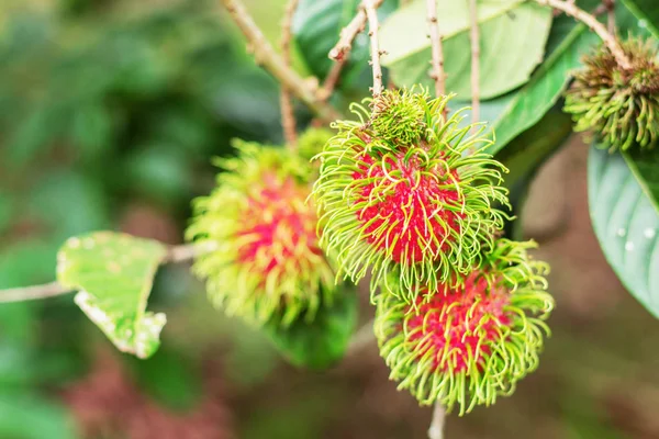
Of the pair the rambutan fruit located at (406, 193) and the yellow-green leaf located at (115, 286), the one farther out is the yellow-green leaf.
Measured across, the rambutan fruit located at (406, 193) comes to 6 cm.
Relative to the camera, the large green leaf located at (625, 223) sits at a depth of 31 cm.
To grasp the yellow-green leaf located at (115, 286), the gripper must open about 4 cm.
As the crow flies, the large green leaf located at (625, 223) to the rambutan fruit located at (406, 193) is 8 cm.
